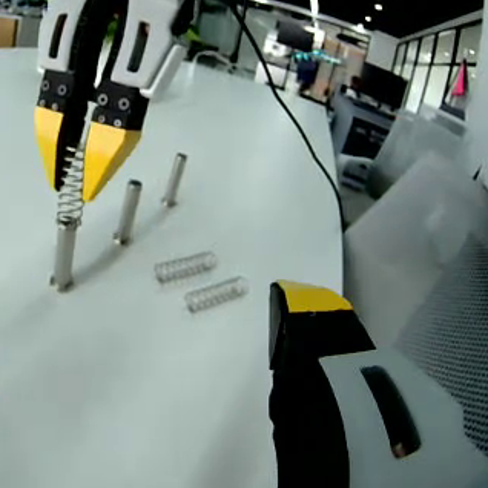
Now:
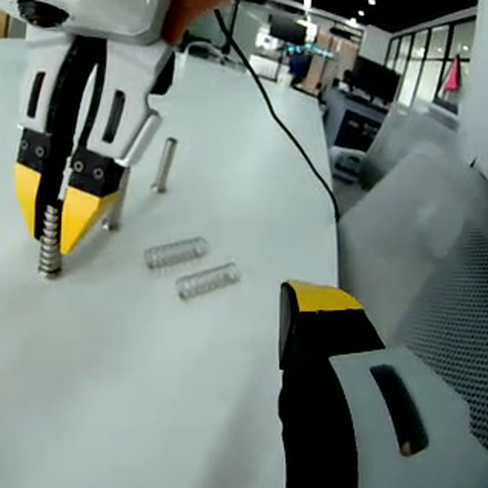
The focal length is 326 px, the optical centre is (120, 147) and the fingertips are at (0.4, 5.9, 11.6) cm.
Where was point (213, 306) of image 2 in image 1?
[220, 320]
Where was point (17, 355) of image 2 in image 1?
[28, 364]
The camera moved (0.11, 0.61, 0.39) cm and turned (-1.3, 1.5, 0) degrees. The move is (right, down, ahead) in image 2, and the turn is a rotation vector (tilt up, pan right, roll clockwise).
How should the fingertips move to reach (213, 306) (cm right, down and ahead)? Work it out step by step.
Match in image 1: (220, 320)
Lens distortion: too large to triangulate
Depth ≈ 20.4 cm
Right of the camera ≈ 6.5 cm
Down from the camera ≈ 11.3 cm
From the fingertips = (right, down, depth) - fingertips = (6.5, 11.3, 20.4) - (0.4, 5.9, 11.6) = (6.1, 5.4, 8.8) cm
Is that point where the fingertips would close? no
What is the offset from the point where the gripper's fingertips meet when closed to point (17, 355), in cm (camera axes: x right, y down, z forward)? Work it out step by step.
Match in image 1: (28, 364)
Lens distortion: too large to triangulate
Depth ≈ 14.4 cm
Right of the camera ≈ -5.6 cm
Down from the camera ≈ 11.3 cm
From the fingertips = (right, down, depth) - fingertips = (-5.6, 11.3, 14.4) - (0.4, 5.9, 11.6) = (-6.0, 5.4, 2.8) cm
Is that point where the fingertips would close? no
